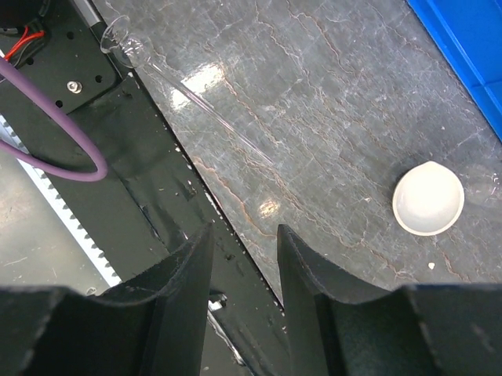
If the glossy blue plastic divided tray near column 464, row 27 were slid to the tiny white cup, which way would it move in the image, down or up?
Down.
width of the tiny white cup less than 10cm? Reply YES or NO.
YES.
Would moving the tiny white cup left or right bring it to the horizontal centre of the image?
Left.
